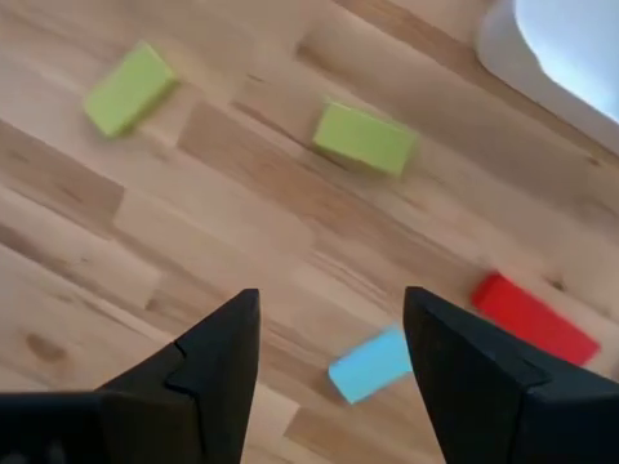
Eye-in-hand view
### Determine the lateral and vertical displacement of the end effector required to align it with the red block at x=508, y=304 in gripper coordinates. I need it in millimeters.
Aligning the claw with the red block at x=508, y=304 in the gripper frame takes 138 millimeters to the right and 94 millimeters down.

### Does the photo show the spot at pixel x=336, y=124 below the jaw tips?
No.

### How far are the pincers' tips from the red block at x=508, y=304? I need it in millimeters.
The distance from the fingertips to the red block at x=508, y=304 is 231 millimeters.

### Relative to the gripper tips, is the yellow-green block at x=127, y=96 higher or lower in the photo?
In the photo, the yellow-green block at x=127, y=96 appears higher than the gripper tips.

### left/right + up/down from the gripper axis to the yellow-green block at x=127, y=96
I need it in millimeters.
In the gripper's frame, pointing the fingers straight at the yellow-green block at x=127, y=96 calls for a shift of 124 millimeters to the left and 43 millimeters up.

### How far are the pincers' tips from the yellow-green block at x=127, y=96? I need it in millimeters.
The distance from the fingertips to the yellow-green block at x=127, y=96 is 236 millimeters.

